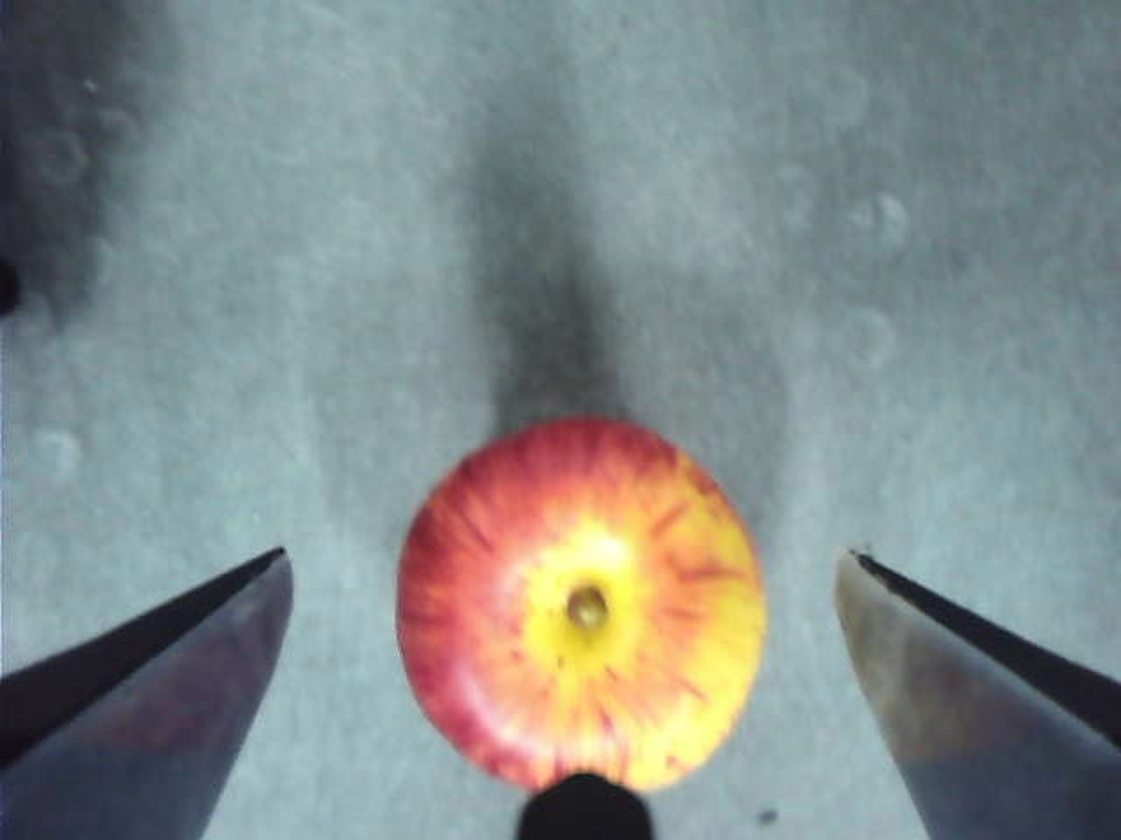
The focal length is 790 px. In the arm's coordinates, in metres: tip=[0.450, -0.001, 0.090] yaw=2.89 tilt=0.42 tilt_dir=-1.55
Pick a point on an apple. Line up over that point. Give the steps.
Apple: pixel (580, 604)
Going straight down, the gripper lands at: (580, 560)
Gap right in the image ≈ 0.000 m
Gap up in the image ≈ -0.008 m
Image right, in the arm's axes = (cos(yaw), sin(yaw)) = (cos(2.89), sin(2.89)) = (-0.969, 0.249)
Image up, in the arm's axes = (-sin(yaw), cos(yaw)) = (-0.249, -0.969)
Move = gap right × image right + gap up × image up = 0.000 × (-0.969, 0.249) + (-0.008) × (-0.249, -0.969) = (0.002, 0.008) m
New position = tip + move = (0.450, -0.001) + (0.002, 0.008) = (0.452, 0.007) m
Distance to move = √(0.002² + 0.008²) = 0.008 m
Lined up before the move (within 0.02 m)? 0.008 < 0.02, so yes
